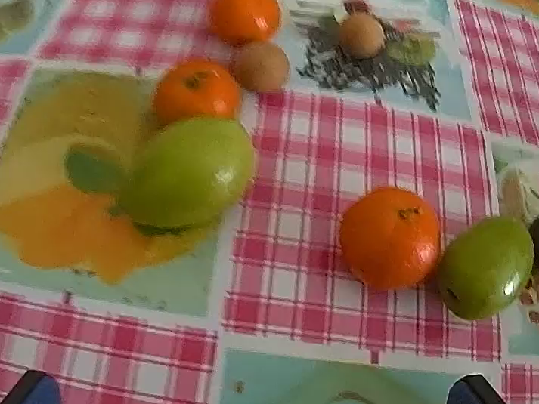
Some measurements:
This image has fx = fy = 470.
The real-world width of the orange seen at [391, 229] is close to 3.9 centimetres.
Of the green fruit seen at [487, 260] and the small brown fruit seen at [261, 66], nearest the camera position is the green fruit.
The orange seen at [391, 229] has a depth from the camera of 16.2 centimetres.
